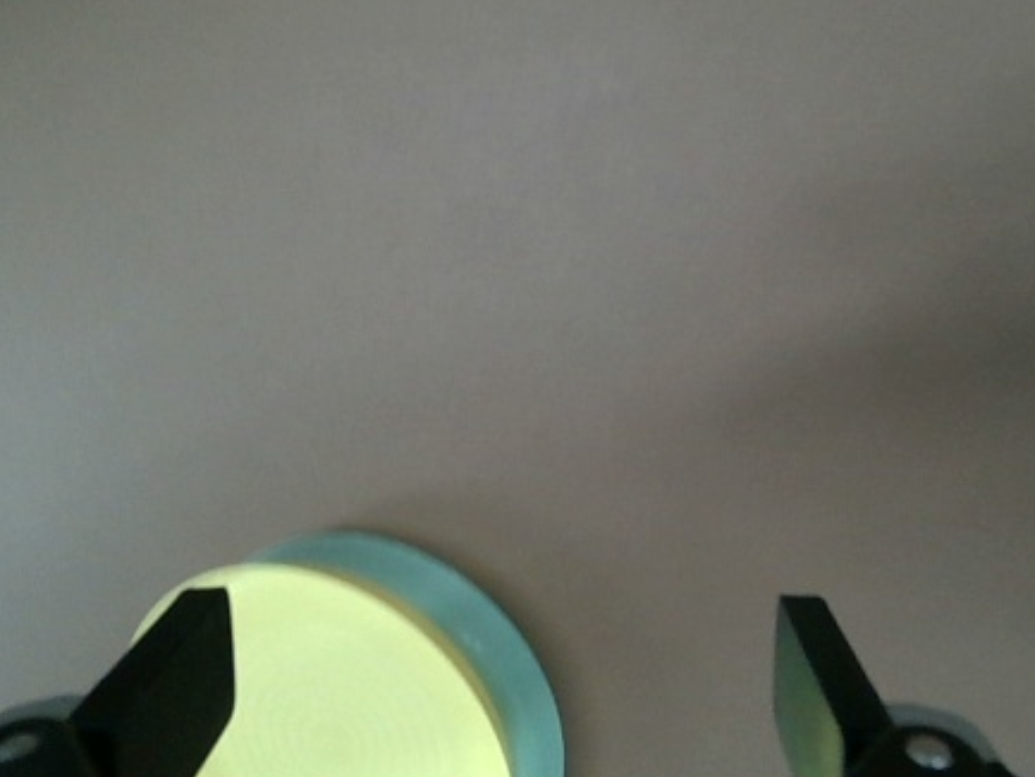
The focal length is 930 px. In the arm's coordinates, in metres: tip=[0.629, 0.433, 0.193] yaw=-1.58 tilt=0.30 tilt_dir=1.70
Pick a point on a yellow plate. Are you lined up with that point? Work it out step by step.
Yellow plate: pixel (343, 718)
Where the gripper would land: (693, 358)
Gap right in the picture ≈ -0.133 m
Gap up in the picture ≈ -0.148 m
Picture right, in the arm's axes = (cos(yaw), sin(yaw)) = (cos(-1.58), sin(-1.58)) = (-0.009, -1.000)
Picture up, in the arm's axes = (-sin(yaw), cos(yaw)) = (1.000, -0.009)
Move = gap right * picture right + gap up * picture up = -0.133 * (-0.009, -1.000) + (-0.148) * (1.000, -0.009) = (-0.147, 0.134) m
New position = tip + move = (0.629, 0.433) + (-0.147, 0.134) = (0.482, 0.567) m
Length of the move = sqrt((-0.147)^2 + 0.134^2) = 0.199 m
Lined up (within 0.02 m)? 0.199 >= 0.02, so no
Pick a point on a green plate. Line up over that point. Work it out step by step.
Green plate: pixel (515, 682)
Where the gripper would land: (693, 358)
Gap right in the picture ≈ -0.068 m
Gap up in the picture ≈ -0.135 m
Picture right, in the arm's axes = (cos(yaw), sin(yaw)) = (cos(-1.58), sin(-1.58)) = (-0.009, -1.000)
Picture up, in the arm's axes = (-sin(yaw), cos(yaw)) = (1.000, -0.009)
Move = gap right * picture right + gap up * picture up = -0.068 * (-0.009, -1.000) + (-0.135) * (1.000, -0.009) = (-0.134, 0.069) m
New position = tip + move = (0.629, 0.433) + (-0.134, 0.069) = (0.495, 0.502) m
Length of the move = sqrt((-0.134)^2 + 0.069^2) = 0.151 m
Lined up already (within 0.02 m)? 0.151 >= 0.02, so no
